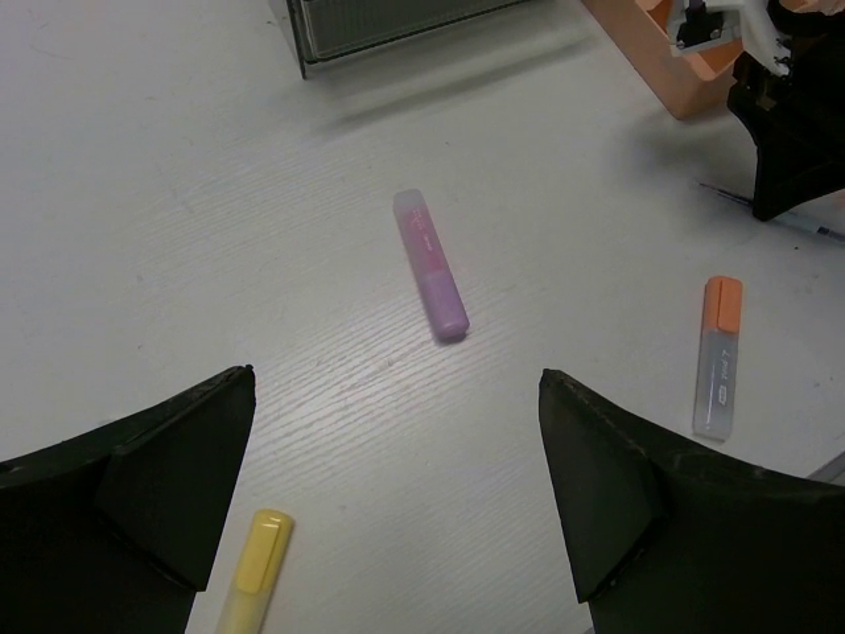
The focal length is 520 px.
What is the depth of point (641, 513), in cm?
8.1
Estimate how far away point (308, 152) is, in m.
0.410
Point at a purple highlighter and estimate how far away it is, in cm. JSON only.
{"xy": [432, 264], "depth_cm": 36.4}
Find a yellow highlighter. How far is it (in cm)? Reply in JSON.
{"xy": [251, 571], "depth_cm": 29.6}
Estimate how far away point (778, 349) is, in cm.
36.9
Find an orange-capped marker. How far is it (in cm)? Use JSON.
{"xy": [717, 357], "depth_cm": 35.3}
